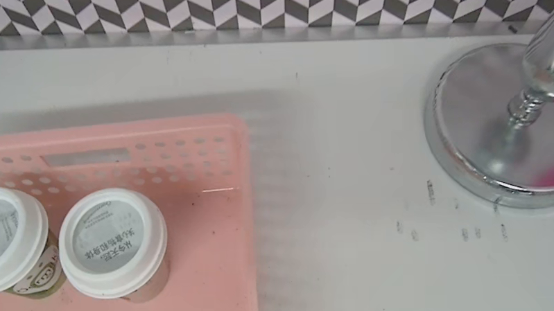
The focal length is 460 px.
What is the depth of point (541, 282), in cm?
36.0
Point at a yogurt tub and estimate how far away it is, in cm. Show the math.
Location: (113, 231)
Edges: (59, 245), (166, 245)
Span in pixels = 166 - 59 = 107 px
True span ~ 7.1 cm
Depth = focal length * true span / span in pixels = 460 * 7.1 / 107 = 30.5 cm
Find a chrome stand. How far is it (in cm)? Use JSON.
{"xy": [519, 130], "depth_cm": 39.0}
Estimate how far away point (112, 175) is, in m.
0.380
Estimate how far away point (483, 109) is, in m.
0.401
